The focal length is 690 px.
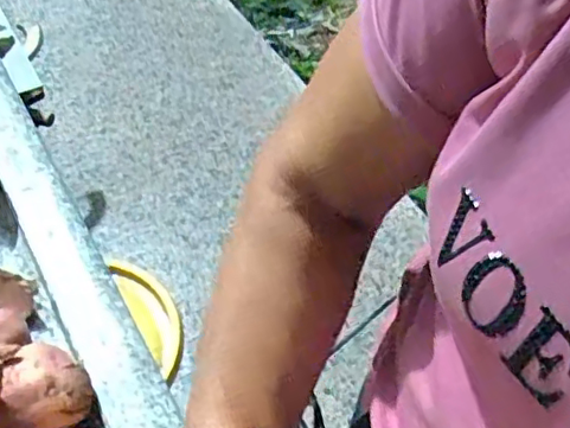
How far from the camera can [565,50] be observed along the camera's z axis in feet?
0.650

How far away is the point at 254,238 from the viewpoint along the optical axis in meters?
0.362

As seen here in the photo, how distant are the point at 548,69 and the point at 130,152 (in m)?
1.620

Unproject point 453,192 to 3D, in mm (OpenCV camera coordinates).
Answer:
(60, -8, 248)

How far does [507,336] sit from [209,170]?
1.522 meters

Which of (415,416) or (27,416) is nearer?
(415,416)

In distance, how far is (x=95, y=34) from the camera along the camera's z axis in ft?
6.500

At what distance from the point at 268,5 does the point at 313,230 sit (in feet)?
7.453

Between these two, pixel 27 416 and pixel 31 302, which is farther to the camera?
pixel 31 302

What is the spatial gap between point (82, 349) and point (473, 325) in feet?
1.482

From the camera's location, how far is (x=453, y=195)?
24.8 centimetres

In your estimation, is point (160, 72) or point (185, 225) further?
point (160, 72)

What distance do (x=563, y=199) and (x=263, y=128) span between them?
5.490 ft

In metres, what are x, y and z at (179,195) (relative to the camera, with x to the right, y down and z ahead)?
(-0.260, -0.048, 1.673)

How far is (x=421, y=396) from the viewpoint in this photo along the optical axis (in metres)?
0.345

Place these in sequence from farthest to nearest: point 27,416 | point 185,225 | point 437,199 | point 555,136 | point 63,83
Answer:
point 63,83 → point 185,225 → point 27,416 → point 437,199 → point 555,136

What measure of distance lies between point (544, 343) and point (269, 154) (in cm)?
18.2

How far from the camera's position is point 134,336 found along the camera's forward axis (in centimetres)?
63.2

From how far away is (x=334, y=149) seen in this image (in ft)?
1.159

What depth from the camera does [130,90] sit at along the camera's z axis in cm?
184.2

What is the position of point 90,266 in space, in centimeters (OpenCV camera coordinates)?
(-19.2, 5.1, 67.0)

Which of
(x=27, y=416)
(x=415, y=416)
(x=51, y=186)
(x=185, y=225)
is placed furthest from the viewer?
(x=185, y=225)

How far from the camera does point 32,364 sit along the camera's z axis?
1.785 feet
